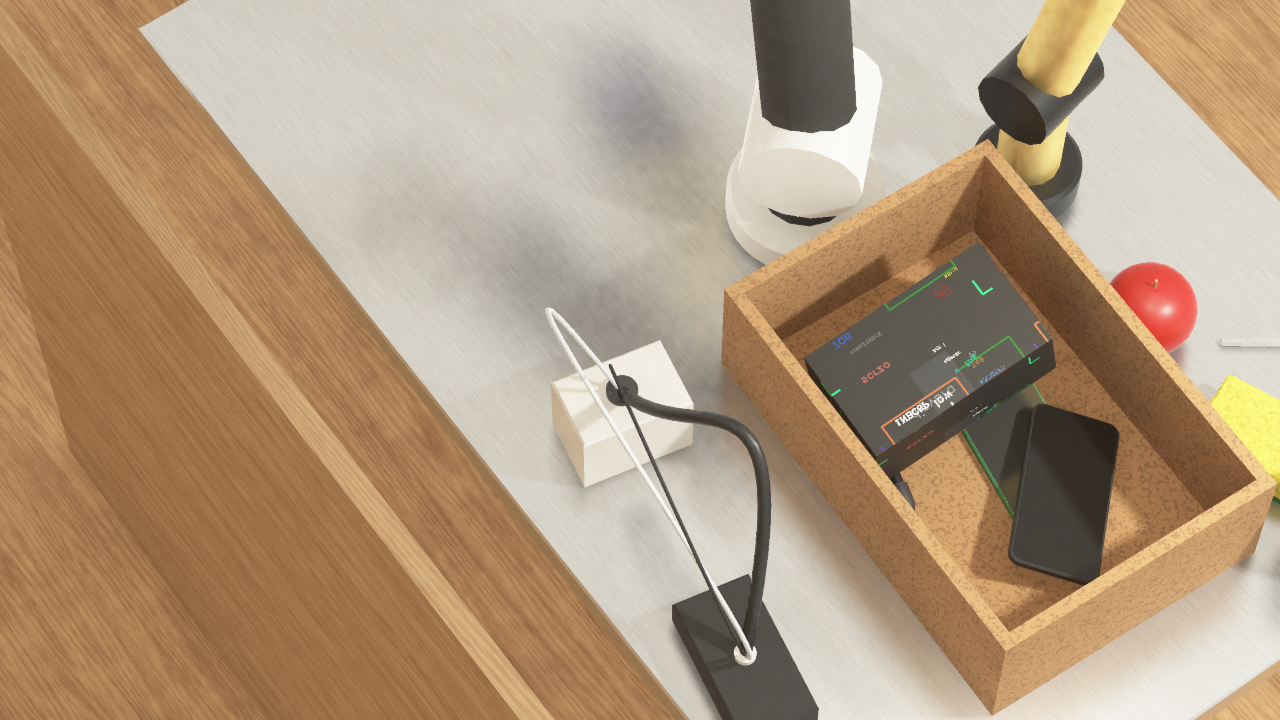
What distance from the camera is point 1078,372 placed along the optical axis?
9.735 feet

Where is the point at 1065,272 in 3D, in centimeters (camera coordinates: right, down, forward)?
(34.4, -7.1, 290.9)

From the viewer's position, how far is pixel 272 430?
2.74m

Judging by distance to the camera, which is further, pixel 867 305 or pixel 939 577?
pixel 867 305

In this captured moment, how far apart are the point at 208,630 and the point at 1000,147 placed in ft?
3.22

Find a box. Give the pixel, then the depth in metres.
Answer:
(933, 360), 2.854 metres

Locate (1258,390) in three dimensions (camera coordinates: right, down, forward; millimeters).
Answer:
(502, 25, 2923)

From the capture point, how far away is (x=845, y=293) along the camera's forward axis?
2.98 m

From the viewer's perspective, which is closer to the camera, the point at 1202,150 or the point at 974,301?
the point at 974,301

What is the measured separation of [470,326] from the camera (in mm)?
2992

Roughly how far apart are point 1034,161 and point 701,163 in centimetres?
28.8

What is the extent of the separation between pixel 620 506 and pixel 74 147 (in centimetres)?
52.1

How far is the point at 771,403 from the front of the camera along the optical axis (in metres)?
2.91

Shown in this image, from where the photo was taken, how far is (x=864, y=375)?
9.379 ft

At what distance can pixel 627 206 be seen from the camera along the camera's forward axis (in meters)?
3.05

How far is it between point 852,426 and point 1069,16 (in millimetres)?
364

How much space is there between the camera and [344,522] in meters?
2.70
